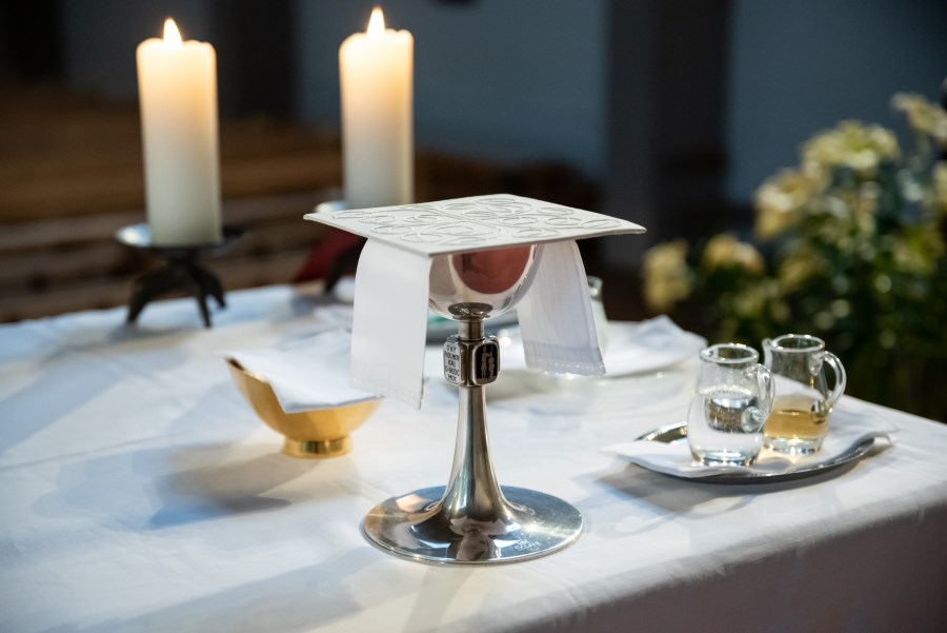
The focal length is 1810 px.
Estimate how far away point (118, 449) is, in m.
1.325
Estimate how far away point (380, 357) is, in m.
1.086
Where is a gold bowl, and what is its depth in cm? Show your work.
Position in the image: (305, 422)
Edges: (227, 367), (350, 440)
Apparent size = sqrt((350 - 227)**2 + (440 - 367)**2) = 143 px
True size ~ 10.1 cm
Distance = focal length * true size / apparent size = 1810 * 10.1 / 143 = 127.8 cm
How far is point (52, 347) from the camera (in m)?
1.631
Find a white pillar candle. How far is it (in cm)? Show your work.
Position in the image: (179, 138)
Edges: (173, 20), (185, 243)
Apparent size = sqrt((185 - 173)**2 + (243 - 20)**2) = 223 px
True size ~ 20.9 cm
Distance = focal length * true size / apparent size = 1810 * 20.9 / 223 = 169.6 cm
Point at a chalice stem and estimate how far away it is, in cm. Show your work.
Position in the image: (474, 467)
Edges: (468, 387), (477, 522)
Apparent size = sqrt((477 - 468)**2 + (522 - 387)**2) = 135 px
True size ~ 8.5 cm
Distance = focal length * true size / apparent size = 1810 * 8.5 / 135 = 114.0 cm
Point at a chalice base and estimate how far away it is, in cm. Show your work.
Position in the image: (467, 534)
Edges: (362, 530), (581, 528)
Apparent size = sqrt((581 - 362)**2 + (530 - 528)**2) = 219 px
True size ~ 13.6 cm
Distance = focal length * true size / apparent size = 1810 * 13.6 / 219 = 112.4 cm
